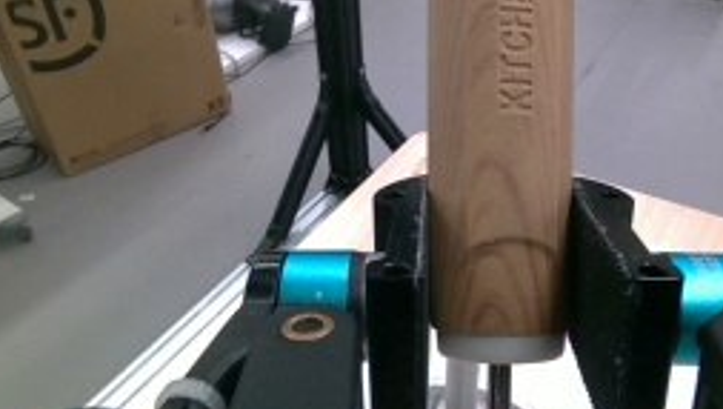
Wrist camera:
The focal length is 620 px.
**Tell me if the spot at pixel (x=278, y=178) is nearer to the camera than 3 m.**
Yes.

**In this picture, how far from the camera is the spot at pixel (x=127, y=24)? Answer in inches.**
About 67 in.

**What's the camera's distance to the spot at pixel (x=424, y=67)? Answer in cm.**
About 232 cm.

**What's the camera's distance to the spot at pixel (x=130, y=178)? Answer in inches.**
About 70 in.

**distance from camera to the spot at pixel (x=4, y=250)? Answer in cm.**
About 157 cm.

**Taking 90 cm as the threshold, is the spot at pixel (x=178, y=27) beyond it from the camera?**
Yes.

